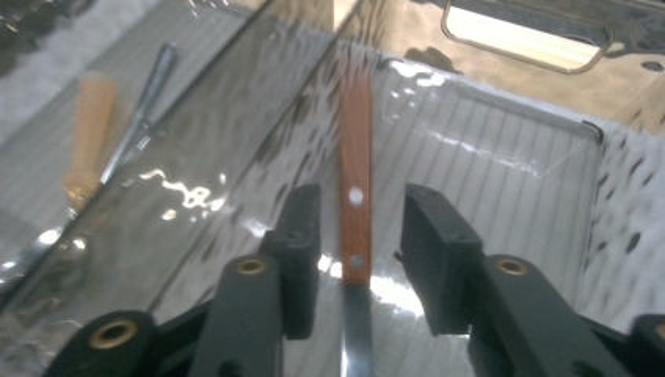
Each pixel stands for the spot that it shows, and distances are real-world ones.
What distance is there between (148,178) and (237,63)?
0.06 metres

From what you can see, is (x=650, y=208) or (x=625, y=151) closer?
(x=650, y=208)

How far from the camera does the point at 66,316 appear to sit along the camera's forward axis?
0.12m

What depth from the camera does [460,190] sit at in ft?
0.64

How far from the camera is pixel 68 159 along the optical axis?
0.683 feet

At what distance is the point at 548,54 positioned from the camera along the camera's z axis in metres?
0.19

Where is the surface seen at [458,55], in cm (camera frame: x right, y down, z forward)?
(8.1, -8.5, 21.7)

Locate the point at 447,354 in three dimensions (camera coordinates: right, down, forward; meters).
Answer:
(0.054, 0.077, 0.159)

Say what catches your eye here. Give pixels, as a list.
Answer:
- brown wooden handle (353,134)

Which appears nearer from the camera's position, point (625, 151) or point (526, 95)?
point (625, 151)

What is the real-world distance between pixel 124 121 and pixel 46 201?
0.06 metres

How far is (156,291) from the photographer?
0.16 metres

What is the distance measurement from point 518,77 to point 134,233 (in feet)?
0.74

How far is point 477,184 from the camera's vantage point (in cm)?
19.7

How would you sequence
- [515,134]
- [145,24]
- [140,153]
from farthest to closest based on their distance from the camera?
[145,24]
[515,134]
[140,153]

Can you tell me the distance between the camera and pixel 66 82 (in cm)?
23.3

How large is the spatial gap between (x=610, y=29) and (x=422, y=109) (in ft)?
0.33

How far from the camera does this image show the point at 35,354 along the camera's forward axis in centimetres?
11.5
